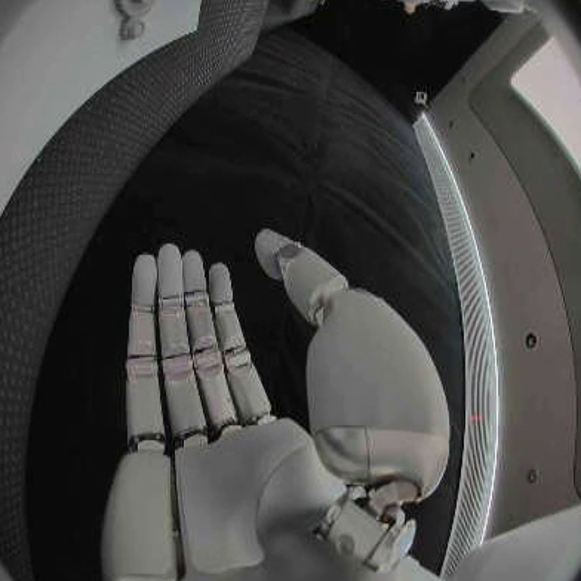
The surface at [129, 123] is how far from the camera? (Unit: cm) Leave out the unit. 17.5
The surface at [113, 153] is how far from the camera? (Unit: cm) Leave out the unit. 16.9
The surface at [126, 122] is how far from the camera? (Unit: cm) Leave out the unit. 16.9
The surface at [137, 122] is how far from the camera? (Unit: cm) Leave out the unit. 18.9
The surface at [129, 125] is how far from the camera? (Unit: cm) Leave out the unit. 17.7
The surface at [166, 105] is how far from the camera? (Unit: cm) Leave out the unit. 24.1
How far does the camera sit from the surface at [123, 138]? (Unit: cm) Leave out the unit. 17.7
